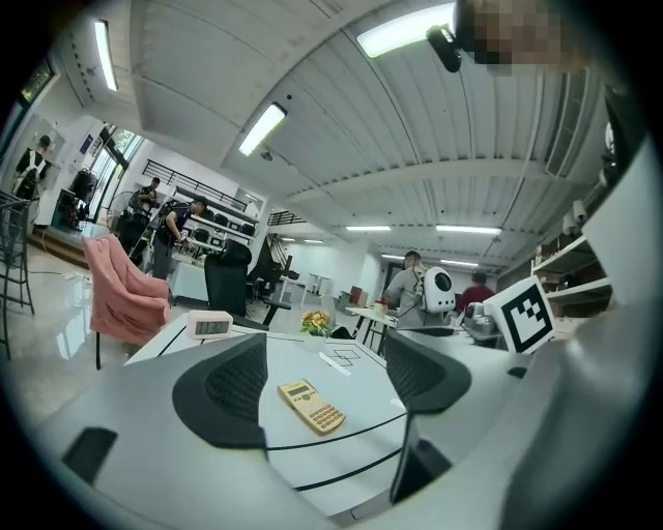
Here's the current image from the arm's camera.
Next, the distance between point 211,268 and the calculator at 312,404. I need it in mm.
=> About 956 mm.
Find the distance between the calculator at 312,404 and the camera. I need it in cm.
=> It's about 26.1 cm away.
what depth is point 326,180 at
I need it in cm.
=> Depth: 295.2 cm.
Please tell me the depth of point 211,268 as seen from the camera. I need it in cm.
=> It's 85.4 cm away.
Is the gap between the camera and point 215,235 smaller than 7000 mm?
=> yes
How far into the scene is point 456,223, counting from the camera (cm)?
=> The depth is 291.4 cm.
